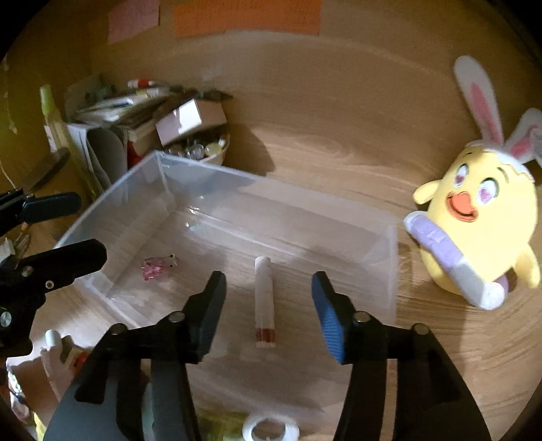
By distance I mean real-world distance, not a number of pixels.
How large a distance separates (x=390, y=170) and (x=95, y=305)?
1.345 feet

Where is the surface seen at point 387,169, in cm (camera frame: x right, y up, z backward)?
(17.1, 8.0, -25.5)

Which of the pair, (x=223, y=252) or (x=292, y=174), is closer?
(x=223, y=252)

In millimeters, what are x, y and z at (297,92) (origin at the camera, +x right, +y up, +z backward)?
(39, 169, -226)

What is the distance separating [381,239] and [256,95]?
233 millimetres

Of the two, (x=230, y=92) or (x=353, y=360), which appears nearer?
(x=353, y=360)

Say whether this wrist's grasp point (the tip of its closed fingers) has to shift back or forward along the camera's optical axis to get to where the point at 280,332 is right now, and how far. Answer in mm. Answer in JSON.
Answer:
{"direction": "forward", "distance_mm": 36}

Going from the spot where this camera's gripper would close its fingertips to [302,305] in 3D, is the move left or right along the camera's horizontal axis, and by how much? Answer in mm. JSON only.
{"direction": "right", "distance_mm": 32}

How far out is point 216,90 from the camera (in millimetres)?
230

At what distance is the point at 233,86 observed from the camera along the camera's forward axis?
0.793ft

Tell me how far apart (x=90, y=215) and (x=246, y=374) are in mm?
196

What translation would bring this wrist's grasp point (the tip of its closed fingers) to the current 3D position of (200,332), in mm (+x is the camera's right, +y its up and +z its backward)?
(-26, -3, 60)

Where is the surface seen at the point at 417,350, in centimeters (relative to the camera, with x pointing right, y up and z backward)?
(5.6, -4.6, -5.2)

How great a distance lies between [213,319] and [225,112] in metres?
0.284

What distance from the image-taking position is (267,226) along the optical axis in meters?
0.221

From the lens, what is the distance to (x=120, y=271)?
0.615 feet

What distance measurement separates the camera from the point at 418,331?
0.201 ft

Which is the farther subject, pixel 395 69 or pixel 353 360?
pixel 395 69

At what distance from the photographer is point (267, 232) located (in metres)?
0.227

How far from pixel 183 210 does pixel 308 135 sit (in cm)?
19.4

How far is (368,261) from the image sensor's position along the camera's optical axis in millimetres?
182

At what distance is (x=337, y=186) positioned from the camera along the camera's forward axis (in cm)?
30.3

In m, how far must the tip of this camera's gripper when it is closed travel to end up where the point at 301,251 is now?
0.100

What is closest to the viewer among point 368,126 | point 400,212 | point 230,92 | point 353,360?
point 353,360

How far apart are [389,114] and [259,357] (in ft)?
0.982

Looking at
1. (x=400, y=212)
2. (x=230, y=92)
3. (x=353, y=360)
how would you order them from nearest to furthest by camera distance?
(x=353, y=360)
(x=230, y=92)
(x=400, y=212)

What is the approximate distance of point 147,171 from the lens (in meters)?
0.203
